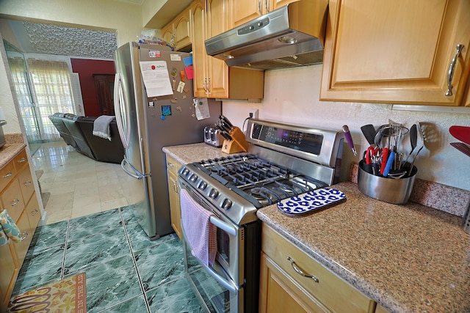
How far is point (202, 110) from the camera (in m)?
2.180
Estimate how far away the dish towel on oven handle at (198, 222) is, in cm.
117.9
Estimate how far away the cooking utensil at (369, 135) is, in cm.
111.3
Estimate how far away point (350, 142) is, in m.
1.148
